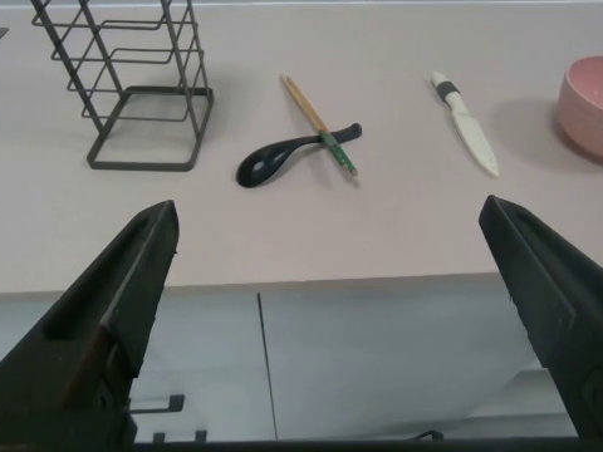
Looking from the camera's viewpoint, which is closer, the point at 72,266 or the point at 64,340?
the point at 64,340

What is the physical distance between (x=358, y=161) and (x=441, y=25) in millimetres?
407

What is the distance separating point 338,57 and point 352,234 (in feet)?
1.122

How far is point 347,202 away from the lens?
1.380ft

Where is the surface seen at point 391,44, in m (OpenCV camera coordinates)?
(0.141, -0.286, 0.653)

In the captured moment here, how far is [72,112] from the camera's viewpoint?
0.504 meters

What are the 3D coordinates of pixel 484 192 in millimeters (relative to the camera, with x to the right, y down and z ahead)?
(195, -36, 442)

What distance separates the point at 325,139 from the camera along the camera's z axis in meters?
0.450

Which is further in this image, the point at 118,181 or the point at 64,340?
the point at 118,181

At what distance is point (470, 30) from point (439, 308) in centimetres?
51.2

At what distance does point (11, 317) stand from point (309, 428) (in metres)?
0.721

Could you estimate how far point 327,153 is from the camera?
0.468 m

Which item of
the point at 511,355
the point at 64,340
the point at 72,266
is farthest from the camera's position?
the point at 511,355

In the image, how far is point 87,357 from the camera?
7.5 cm

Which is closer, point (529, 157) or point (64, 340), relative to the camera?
point (64, 340)

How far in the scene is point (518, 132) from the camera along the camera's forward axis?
20.31 inches

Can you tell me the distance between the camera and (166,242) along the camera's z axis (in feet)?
0.392

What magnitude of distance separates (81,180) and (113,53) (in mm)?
245

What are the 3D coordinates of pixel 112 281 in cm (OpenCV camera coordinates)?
(-4.3, 1.3, 9.3)

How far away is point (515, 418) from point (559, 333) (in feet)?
3.774

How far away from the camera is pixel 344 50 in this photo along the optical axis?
0.630 m

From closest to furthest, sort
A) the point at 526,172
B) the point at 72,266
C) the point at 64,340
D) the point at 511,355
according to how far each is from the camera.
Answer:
the point at 64,340, the point at 72,266, the point at 526,172, the point at 511,355

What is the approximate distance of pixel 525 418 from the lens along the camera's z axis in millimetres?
1028
